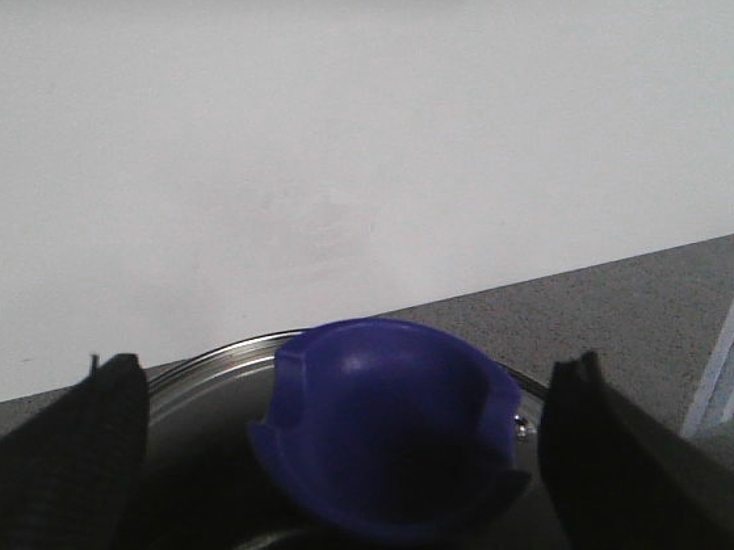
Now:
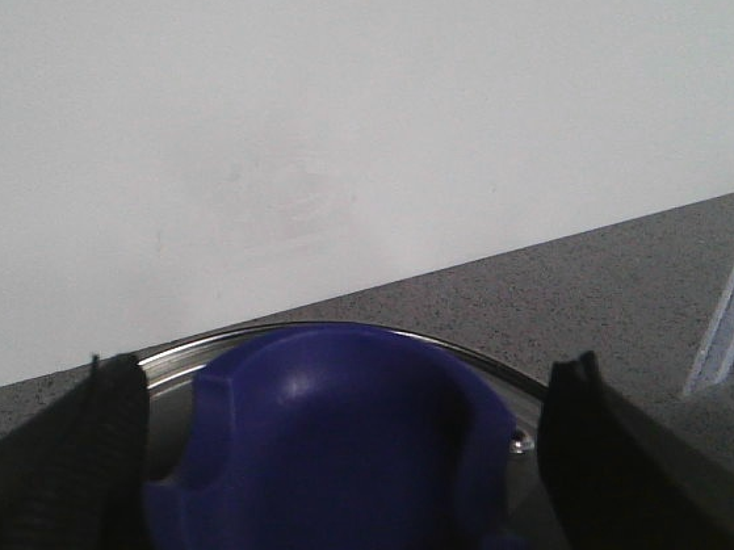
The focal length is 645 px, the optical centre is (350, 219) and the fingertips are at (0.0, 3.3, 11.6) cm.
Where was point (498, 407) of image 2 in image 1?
[509, 385]
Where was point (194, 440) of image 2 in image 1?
[278, 396]
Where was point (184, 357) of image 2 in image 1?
[230, 356]
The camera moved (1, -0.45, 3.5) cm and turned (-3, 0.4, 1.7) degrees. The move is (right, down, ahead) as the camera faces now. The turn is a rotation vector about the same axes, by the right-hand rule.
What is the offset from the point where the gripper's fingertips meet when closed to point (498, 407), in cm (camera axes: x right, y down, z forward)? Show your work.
In image 1: (509, 385)
Lens distortion: small
With the camera's turn undone = (509, 385) rotated by (3, -0.4, -1.7) degrees = (507, 345)
Shift in y = 345 - 407 = -62 px
Pixels from centre = 345 - 219 = 126 px
Depth = (focal length * move down - pixels from centre * move ahead) / shift = (645 * (-0.45) - 126 * 3.5) / (-62) = (-290.25 - 441) / (-62) = -731.25 / (-62) = 11.8 cm
Right of the camera = (x - centre x) * depth / focal length = (498 - 350) * 11.8 / 645 = 2.7 cm
Down from the camera = (y - centre y) * depth / focal length = (407 - 219) * 11.8 / 645 = 3.4 cm
Offset = (right, down, depth) - fingertips = (2.7, 3.4, 11.8) - (0.0, 3.3, 11.6) = (2.7, 0.1, 0.2) cm
Between the fingers? maybe
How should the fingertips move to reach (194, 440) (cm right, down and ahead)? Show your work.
In image 1: (278, 396)
Lens distortion: small
With the camera's turn undone = (278, 396) rotated by (3, -0.4, -1.7) degrees = (279, 362)
Shift in x = 279 - 194 = 85 px
Pixels from centre = 279 - 350 = -71 px
Depth = (focal length * move right - pixels from centre * move ahead) / shift = (645 * 1 - (-71) * 3.5) / 85 = (645 - (-248.5)) / 85 = 893.5 / 85 = 10.5 cm
Right of the camera = (x - centre x) * depth / focal length = (194 - 350) * 10.5 / 645 = -2.5 cm
Down from the camera = (y - centre y) * depth / focal length = (440 - 219) * 10.5 / 645 = 3.6 cm
Offset = (right, down, depth) - fingertips = (-2.5, 3.6, 10.5) - (0.0, 3.3, 11.6) = (-2.5, 0.3, -1.1) cm
Between the fingers? maybe
